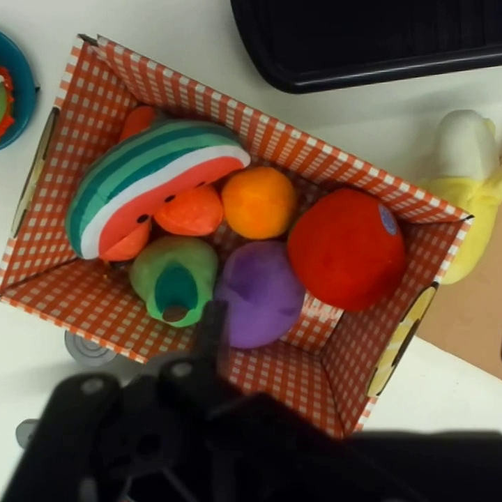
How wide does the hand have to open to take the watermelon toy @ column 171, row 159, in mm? 45 mm.
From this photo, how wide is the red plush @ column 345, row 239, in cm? 7.4 cm.
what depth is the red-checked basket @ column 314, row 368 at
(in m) 0.411 m.
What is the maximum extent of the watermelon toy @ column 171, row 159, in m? 0.119 m.
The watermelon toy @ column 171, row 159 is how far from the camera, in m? 0.311 m.
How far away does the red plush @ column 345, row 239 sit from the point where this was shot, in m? 0.326 m.
